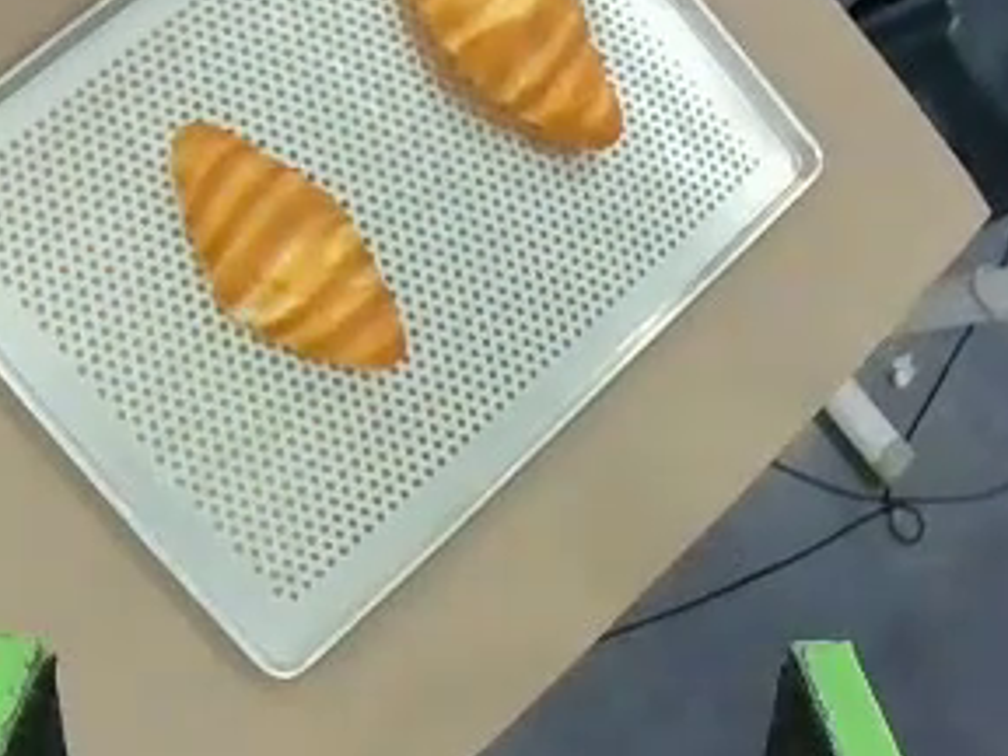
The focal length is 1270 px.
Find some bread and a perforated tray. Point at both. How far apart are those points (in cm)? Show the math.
Bread: at (288, 264), depth ≈ 56.6 cm
Perforated tray: at (281, 481), depth ≈ 60.0 cm
Difference in the image plane ≈ 10.3 cm
Depth difference = 60.0 - 56.6 = 3.4 cm
Total distance = √(difference in the image plane² + depth difference²) = √(10.3² + 3.4²) = 10.8 cm
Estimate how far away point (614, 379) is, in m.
0.644
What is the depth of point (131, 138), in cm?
60.3
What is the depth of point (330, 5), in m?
0.634
